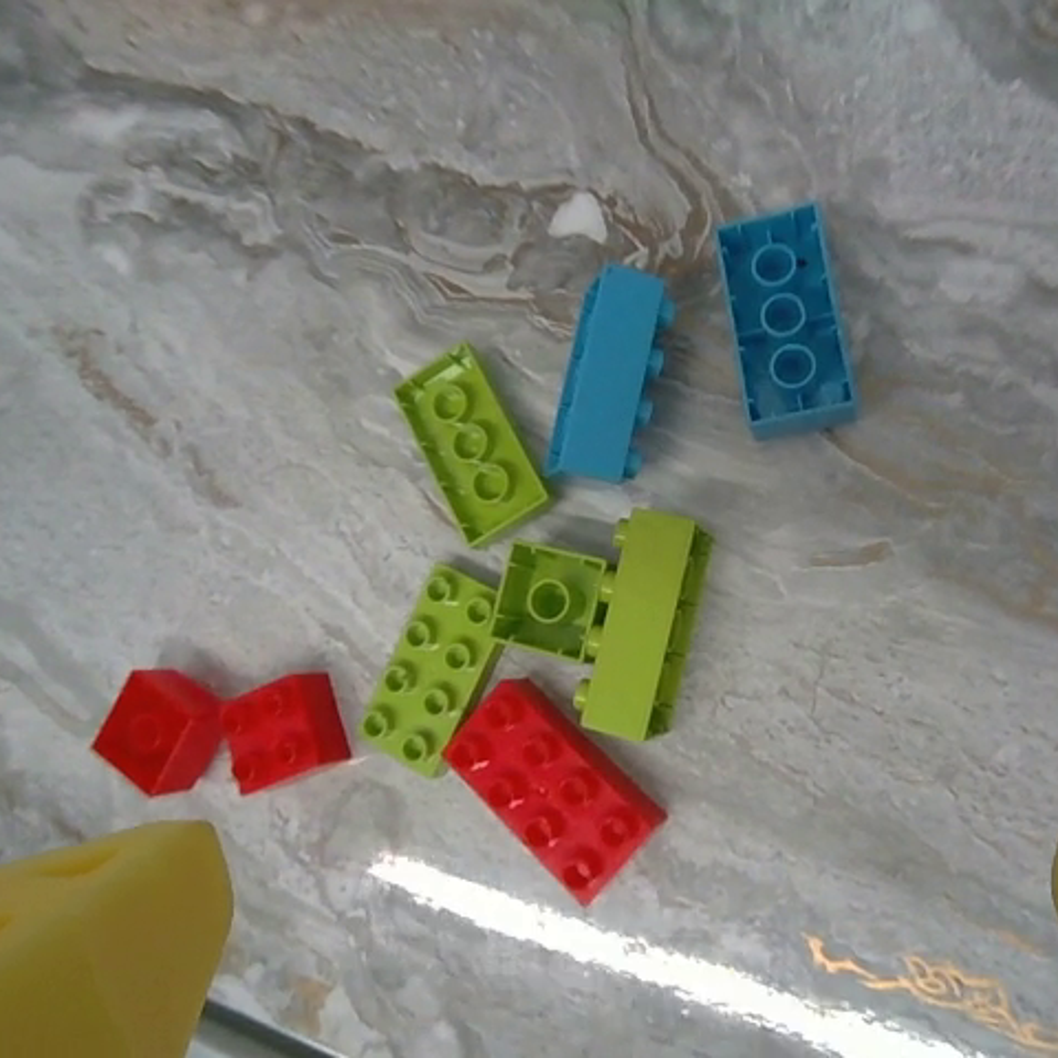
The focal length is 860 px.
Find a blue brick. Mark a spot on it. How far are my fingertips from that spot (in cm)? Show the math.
Where the fingertips would meet: pixel (640, 855), depth: about 9.3 cm
Blue brick: pixel (792, 347), depth: about 25.0 cm
Ahead = object depth - fingertip depth = 25.0 - 9.3 = 15.7 cm
Right of the fingertips: about 4.6 cm
Down from the fingertips: about -8.8 cm
Straight-line distance = sqrt(ahead^2 + right^2 + down^2) = sqrt(15.7^2 + 4.6^2 + (-8.8)^2) = 18.6 cm
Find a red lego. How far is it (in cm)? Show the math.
Pixel: (571, 805)
Edges: (474, 712), (625, 860)
Size in the image = sqrt((625 - 474)^2 + (860 - 712)^2) = 211 px
Actual size: about 6.2 cm
Depth = focal length * actual size / size in the image = 860 * 6.2 / 211 = 25.3 cm
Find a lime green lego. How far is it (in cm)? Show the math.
Pixel: (488, 479)
Edges: (426, 365), (512, 524)
Size in the image = sqrt((512 - 426)^2 + (524 - 365)^2) = 181 px
Actual size: about 6.3 cm
Depth = focal length * actual size / size in the image = 860 * 6.3 / 181 = 29.9 cm
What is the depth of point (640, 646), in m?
0.241
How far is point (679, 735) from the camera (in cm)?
26.4
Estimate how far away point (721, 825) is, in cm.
25.8
